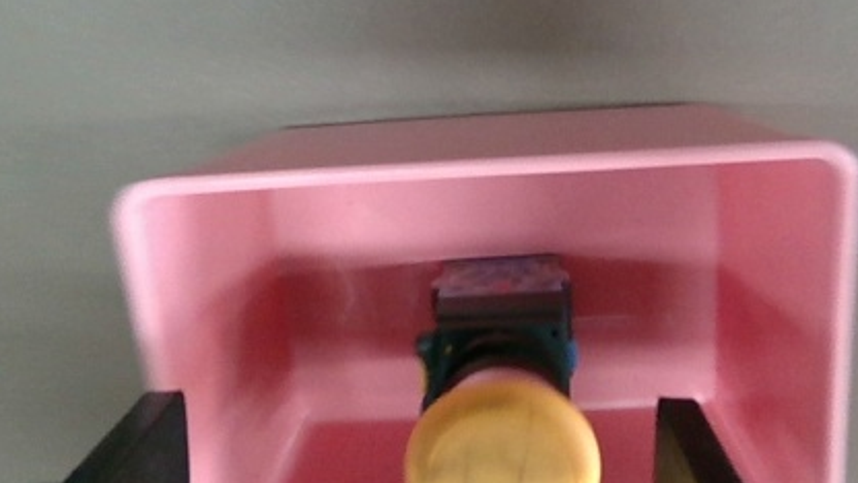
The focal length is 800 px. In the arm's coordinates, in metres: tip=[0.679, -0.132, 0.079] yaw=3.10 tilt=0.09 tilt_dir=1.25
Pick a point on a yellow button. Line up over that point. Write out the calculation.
Yellow button: pixel (502, 463)
Going straight down, the gripper lands at: (429, 417)
Offset right in the image ≈ 0.015 m
Offset up in the image ≈ -0.004 m
Image right, in the arm's axes = (cos(yaw), sin(yaw)) = (cos(3.10), sin(3.10)) = (-0.999, 0.042)
Image up, in the arm's axes = (-sin(yaw), cos(yaw)) = (-0.042, -0.999)
Move = offset right * image right + offset up * image up = 0.015 * (-0.999, 0.042) + (-0.004) * (-0.042, -0.999) = (-0.015, 0.005) m
New position = tip + move = (0.679, -0.132) + (-0.015, 0.005) = (0.664, -0.127) m
Length of the move = sqrt((-0.015)^2 + 0.005^2) = 0.016 m
Already lined up (within 0.02 m)? 0.016 < 0.02, so yes
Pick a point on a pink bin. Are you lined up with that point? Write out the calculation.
Pink bin: pixel (281, 267)
Going straight down, the gripper lands at: (429, 417)
Offset right in the image ≈ -0.050 m
Offset up in the image ≈ 0.003 m
Image right, in the arm's axes = (cos(yaw), sin(yaw)) = (cos(3.10), sin(3.10)) = (-0.999, 0.042)
Image up, in the arm's axes = (-sin(yaw), cos(yaw)) = (-0.042, -0.999)
Move = offset right * image right + offset up * image up = -0.050 * (-0.999, 0.042) + 0.003 * (-0.042, -0.999) = (0.050, -0.005) m
New position = tip + move = (0.679, -0.132) + (0.050, -0.005) = (0.729, -0.137) m
Length of the move = sqrt(0.050^2 + (-0.005)^2) = 0.050 m
Lined up (within 0.02 m)? 0.050 >= 0.02, so no
